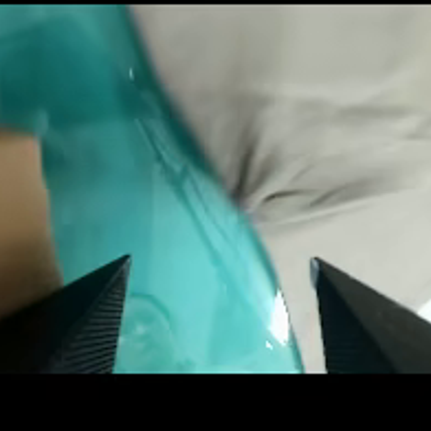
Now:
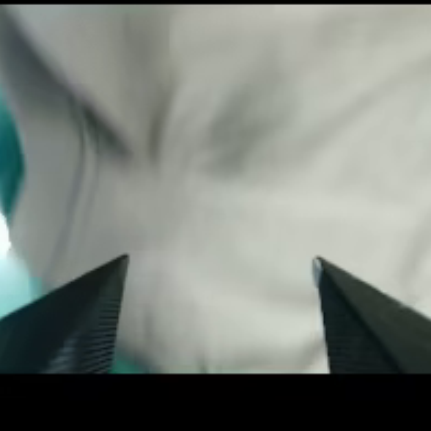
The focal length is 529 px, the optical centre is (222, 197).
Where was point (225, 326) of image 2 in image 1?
[191, 104]
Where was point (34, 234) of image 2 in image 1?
out of view
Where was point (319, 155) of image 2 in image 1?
out of view
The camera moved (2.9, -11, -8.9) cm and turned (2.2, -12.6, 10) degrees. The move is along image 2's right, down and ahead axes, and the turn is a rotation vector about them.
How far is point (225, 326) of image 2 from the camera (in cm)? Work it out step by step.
Same point in image 1: (191, 104)
Lens distortion: small
Corrected for the turn = (191, 104) rotated by (-2.2, 12.6, -10) degrees = (293, 121)
Disparity in y = 121 - 326 = -205 px
Pixels from centre = 121 - 197 = -76 px
Depth = (focal length * move down - pixels from centre * move ahead) / disparity = (529 * (-11) - (-76) * (-8.9)) / (-205) = (-5819 - 676.4) / (-205) = -6495.4 / (-205) = 31.7 cm
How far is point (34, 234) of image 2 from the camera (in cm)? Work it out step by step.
Same point in image 1: out of view, so can't triangulate
Depth ~ 25.4 cm
